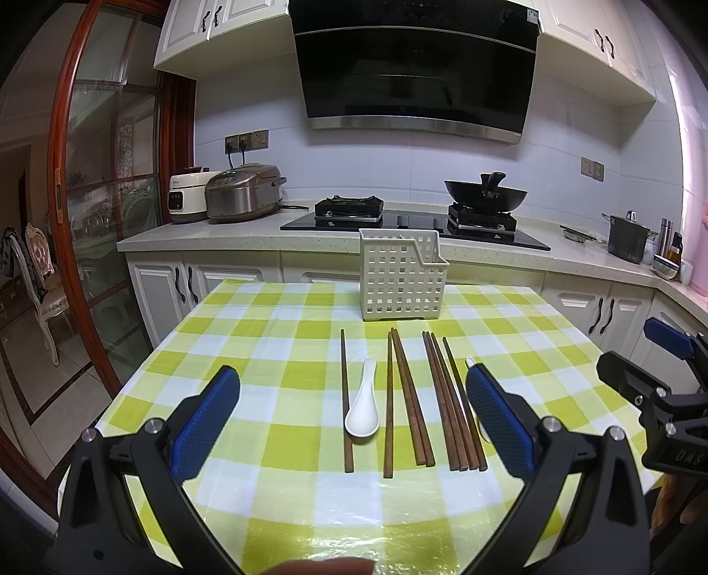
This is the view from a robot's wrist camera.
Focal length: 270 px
Prompt: How far does the bench near x=248, y=336 sit from the white spoon near x=362, y=409 in mm?
Response: 243

Prompt: How far does the chopsticks near x=447, y=398 sit from the slotted basket near x=401, y=281 in mm?
Response: 214

Prompt: How far does pixel x=209, y=120 sit from pixel x=263, y=297 in mm?
Response: 1238

Prompt: How far does pixel x=287, y=159 sit from pixel x=394, y=118 in mm?
Response: 534

